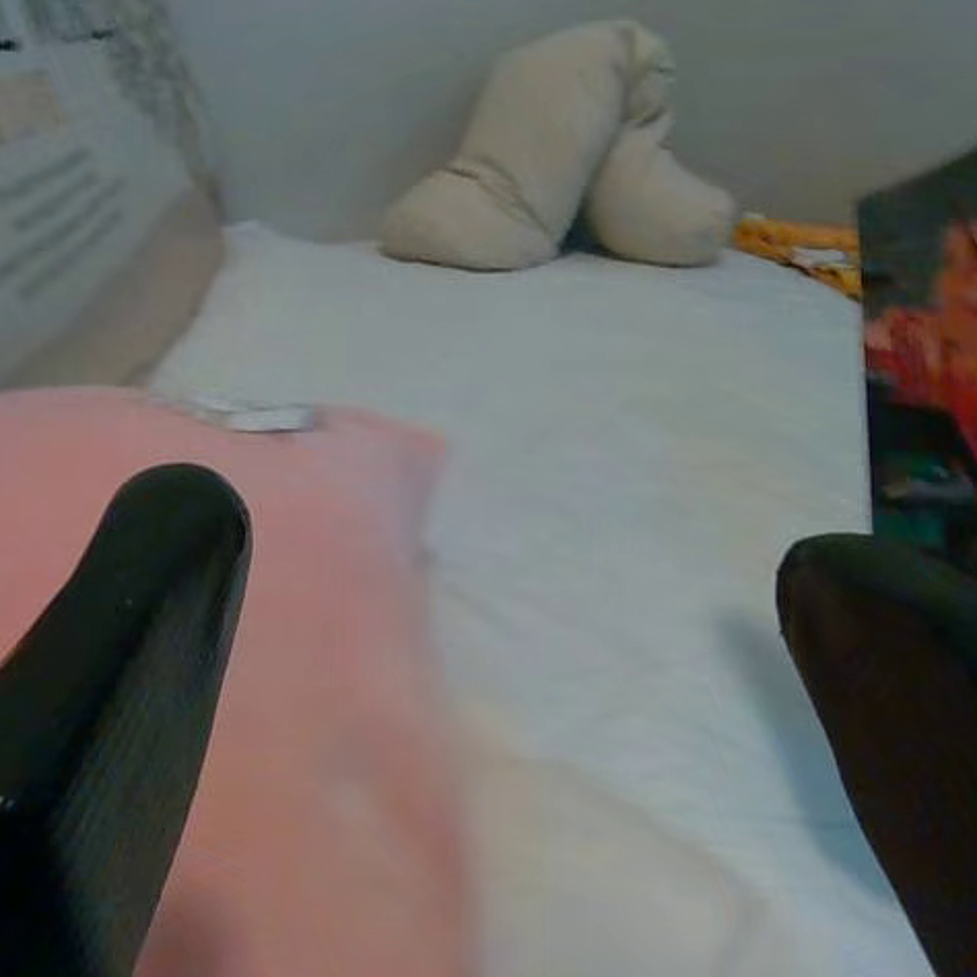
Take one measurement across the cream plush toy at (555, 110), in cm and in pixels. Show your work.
True span ≈ 25.2 cm
Edges: (554, 35), (558, 243)
Apparent span = √((558 - 554)² + (243 - 35)²) = 208 px
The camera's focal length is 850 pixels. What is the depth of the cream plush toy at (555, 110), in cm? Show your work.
Depth = focal length · true span / apparent span = 850 · 25.2 / 208 = 103.0 cm
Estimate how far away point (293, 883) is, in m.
0.169
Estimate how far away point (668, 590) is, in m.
0.471
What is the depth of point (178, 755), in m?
0.080
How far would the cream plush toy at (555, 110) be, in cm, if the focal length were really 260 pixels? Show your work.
Depth = focal length · true span / apparent span = 260 · 25.2 / 208 = 31.5 cm
